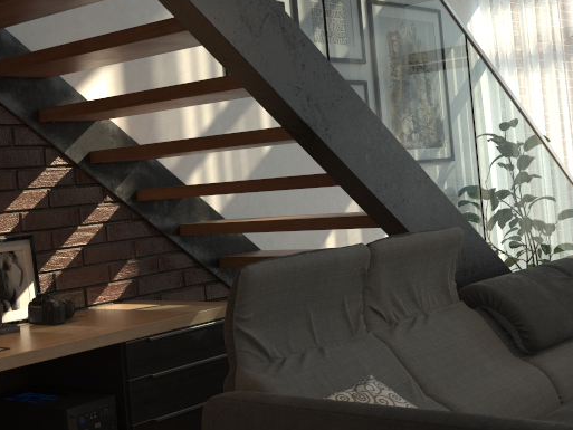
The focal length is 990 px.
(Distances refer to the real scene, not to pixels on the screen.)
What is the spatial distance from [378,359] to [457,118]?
4.60 feet

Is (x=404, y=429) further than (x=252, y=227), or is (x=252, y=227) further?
(x=252, y=227)

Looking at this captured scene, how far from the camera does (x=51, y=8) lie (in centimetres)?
331

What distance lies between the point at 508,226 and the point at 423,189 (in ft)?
2.70

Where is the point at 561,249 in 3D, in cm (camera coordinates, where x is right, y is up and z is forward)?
(131, -16, 492)

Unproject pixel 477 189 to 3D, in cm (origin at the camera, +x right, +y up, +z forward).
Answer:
(79, 11, 425)

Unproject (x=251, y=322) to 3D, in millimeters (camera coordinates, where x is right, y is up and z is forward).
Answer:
(-98, -296, 2776)

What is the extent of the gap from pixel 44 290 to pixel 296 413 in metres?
1.67

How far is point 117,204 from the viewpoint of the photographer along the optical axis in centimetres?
417

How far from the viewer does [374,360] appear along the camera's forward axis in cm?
308

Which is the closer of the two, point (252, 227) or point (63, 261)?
point (63, 261)

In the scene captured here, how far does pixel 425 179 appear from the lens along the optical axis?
3814 mm

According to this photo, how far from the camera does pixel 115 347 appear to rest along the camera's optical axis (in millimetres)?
3377

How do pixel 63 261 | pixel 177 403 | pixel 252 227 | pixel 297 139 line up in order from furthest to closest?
pixel 252 227
pixel 63 261
pixel 177 403
pixel 297 139

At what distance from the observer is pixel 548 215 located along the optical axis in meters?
4.83

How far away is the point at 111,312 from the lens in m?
3.85

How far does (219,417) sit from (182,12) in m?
1.15

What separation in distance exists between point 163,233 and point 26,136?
0.84 metres

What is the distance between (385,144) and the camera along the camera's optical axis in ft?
11.8

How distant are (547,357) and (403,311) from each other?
0.64 metres

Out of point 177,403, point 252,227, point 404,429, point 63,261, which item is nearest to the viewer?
point 404,429

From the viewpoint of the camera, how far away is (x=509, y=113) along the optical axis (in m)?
4.55

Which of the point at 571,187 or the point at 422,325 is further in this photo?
the point at 571,187
